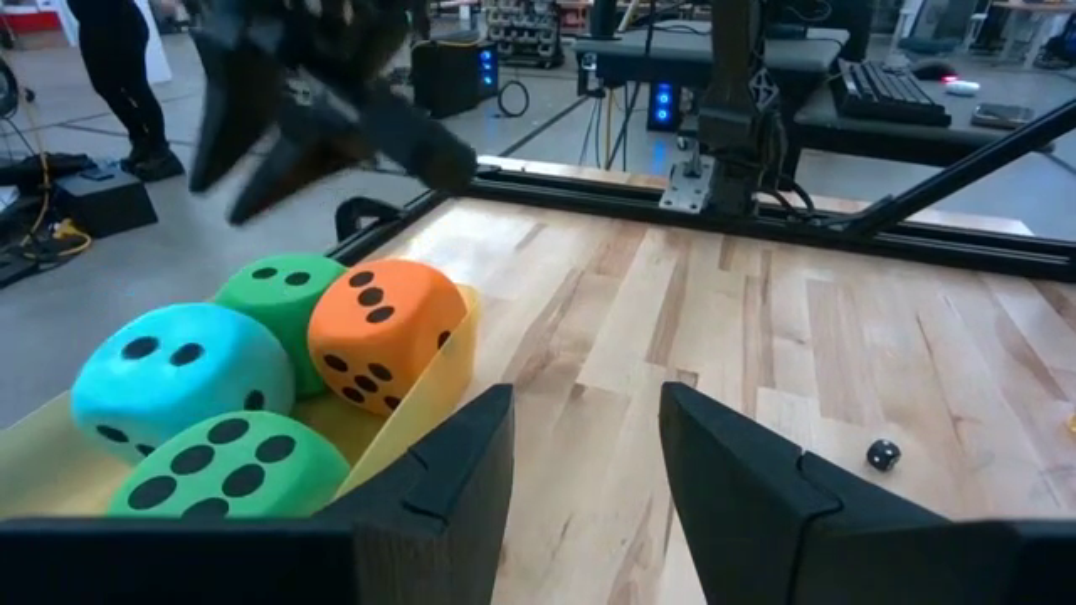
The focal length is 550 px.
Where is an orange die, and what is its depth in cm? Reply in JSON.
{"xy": [390, 310], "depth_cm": 33.7}
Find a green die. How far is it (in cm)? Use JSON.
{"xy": [247, 468], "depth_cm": 23.6}
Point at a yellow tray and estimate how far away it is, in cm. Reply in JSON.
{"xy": [61, 478], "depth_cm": 31.8}
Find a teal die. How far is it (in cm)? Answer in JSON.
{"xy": [192, 363], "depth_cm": 29.3}
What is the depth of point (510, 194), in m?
0.73
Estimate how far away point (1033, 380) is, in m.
0.42
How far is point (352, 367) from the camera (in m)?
0.34
